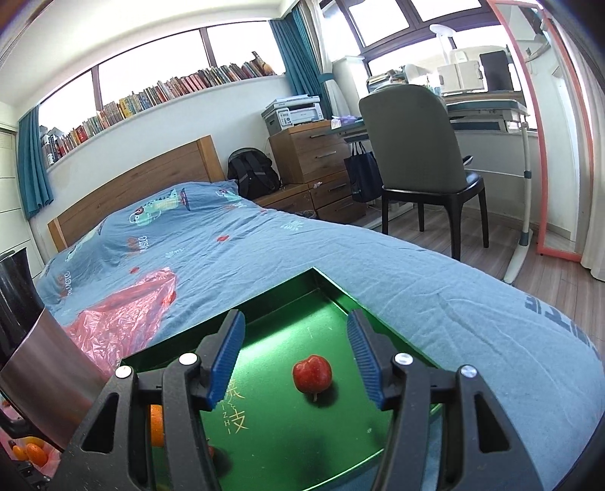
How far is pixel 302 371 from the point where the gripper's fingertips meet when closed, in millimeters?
66

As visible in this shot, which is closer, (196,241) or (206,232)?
(196,241)

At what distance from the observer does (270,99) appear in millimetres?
1677

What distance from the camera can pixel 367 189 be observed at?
1.512 m

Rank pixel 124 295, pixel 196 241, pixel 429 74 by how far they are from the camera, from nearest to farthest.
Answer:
pixel 124 295
pixel 196 241
pixel 429 74

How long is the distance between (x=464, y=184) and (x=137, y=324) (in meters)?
1.084

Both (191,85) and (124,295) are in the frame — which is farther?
(191,85)

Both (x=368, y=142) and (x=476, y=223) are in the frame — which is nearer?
(x=476, y=223)

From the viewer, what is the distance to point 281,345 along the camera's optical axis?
0.764ft

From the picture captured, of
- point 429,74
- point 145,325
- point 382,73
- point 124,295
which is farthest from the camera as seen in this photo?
point 382,73

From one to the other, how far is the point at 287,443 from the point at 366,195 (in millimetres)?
1569

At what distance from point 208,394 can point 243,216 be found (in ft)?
2.761

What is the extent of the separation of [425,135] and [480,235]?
2.770 ft

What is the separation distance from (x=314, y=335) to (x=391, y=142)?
34.77 inches

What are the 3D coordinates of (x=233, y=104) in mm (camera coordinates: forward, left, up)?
(1560, 505, 1213)

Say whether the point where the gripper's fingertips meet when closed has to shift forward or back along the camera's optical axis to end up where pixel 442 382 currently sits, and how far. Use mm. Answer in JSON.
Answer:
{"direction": "back", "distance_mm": 66}

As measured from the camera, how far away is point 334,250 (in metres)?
0.380

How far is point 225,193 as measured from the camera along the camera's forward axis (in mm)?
1336

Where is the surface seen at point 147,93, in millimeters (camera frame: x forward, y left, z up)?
(1224, 1171, 1263)

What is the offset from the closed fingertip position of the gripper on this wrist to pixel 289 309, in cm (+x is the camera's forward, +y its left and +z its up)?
(15.1, 0.8, -3.2)

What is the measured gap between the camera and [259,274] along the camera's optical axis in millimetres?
387

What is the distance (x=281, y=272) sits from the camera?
0.370 meters

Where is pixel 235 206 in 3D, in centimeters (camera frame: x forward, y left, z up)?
(117.3, 31.7, 24.7)

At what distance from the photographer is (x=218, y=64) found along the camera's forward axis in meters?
1.416

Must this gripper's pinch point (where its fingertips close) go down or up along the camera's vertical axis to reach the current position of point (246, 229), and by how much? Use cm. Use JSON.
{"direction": "up", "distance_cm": 11.0}

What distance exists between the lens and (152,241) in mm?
982

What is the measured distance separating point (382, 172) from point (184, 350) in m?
1.013
